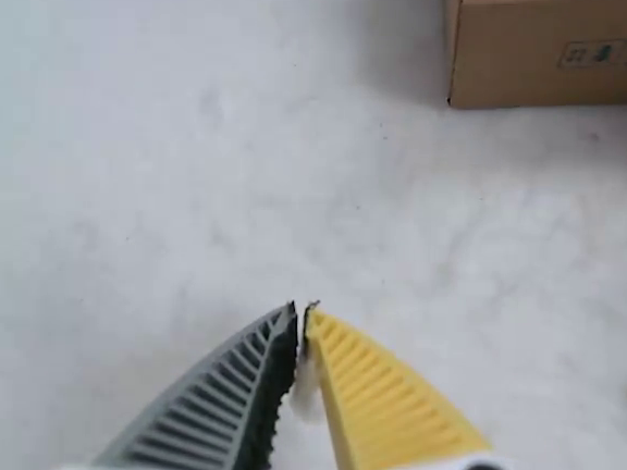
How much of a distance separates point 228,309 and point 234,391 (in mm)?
86

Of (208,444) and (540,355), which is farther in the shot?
(540,355)

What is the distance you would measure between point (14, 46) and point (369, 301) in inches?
9.54

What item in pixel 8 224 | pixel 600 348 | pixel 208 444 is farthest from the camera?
pixel 8 224

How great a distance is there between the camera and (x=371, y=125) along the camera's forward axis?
204 mm

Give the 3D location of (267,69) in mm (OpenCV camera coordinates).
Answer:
(-21, -77, 229)

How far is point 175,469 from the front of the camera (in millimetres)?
81

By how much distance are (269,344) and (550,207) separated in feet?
0.386

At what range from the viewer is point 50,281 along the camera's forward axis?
0.674 feet

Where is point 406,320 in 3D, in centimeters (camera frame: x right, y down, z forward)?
(3.2, 2.9, 16.9)

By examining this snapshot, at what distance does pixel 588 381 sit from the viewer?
15.0 centimetres

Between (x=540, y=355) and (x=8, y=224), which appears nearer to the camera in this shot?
(x=540, y=355)

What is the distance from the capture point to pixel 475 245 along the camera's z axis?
0.175 meters

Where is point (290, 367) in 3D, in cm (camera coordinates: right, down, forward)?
(-0.6, 3.4, 12.6)

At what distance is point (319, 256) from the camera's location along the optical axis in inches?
7.30

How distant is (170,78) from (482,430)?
0.661 feet

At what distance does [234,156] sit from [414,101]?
8.0 cm

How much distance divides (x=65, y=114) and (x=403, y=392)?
0.714 ft

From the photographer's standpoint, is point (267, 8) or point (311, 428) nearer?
point (311, 428)

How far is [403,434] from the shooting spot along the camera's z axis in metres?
0.090

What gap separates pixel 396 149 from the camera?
0.648 ft

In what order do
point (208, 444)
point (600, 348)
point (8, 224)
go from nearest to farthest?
point (208, 444)
point (600, 348)
point (8, 224)

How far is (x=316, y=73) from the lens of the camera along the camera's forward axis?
22.2 centimetres
